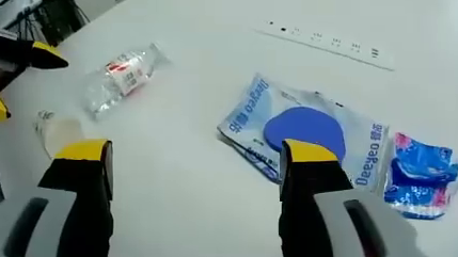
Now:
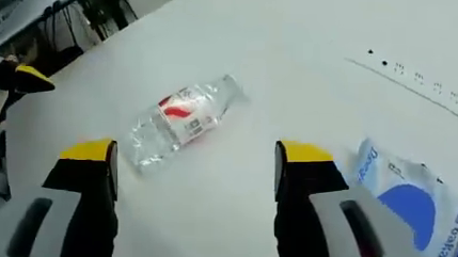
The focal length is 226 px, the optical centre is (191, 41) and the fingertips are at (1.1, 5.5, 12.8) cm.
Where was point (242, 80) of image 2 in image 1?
[166, 50]
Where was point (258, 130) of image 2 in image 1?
[182, 84]
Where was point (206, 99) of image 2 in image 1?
[138, 60]
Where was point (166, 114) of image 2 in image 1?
[110, 71]
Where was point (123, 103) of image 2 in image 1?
[79, 76]
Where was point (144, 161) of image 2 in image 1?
[97, 109]
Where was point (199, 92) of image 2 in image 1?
[132, 55]
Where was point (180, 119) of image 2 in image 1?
[119, 72]
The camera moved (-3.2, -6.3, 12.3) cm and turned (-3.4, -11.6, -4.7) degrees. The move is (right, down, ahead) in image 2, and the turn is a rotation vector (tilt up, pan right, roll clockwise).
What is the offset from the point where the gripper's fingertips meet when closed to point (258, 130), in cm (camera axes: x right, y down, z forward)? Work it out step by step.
Match in image 1: (182, 84)
Lens distortion: too large to triangulate
Depth ~ 25.2 cm
Right of the camera ~ 8.2 cm
Down from the camera ~ 10.9 cm
Offset = (right, down, depth) - fingertips = (8.2, 10.9, 25.2) - (1.1, 5.5, 12.8) = (7.1, 5.4, 12.4) cm
Is that point where the fingertips would close? no
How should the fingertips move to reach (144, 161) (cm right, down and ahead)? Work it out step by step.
Match in image 1: (97, 109)
Lens distortion: too large to triangulate
Depth ~ 24.4 cm
Right of the camera ~ -5.8 cm
Down from the camera ~ 14.7 cm
Offset = (right, down, depth) - fingertips = (-5.8, 14.7, 24.4) - (1.1, 5.5, 12.8) = (-6.9, 9.2, 11.6) cm
Is that point where the fingertips would close? no
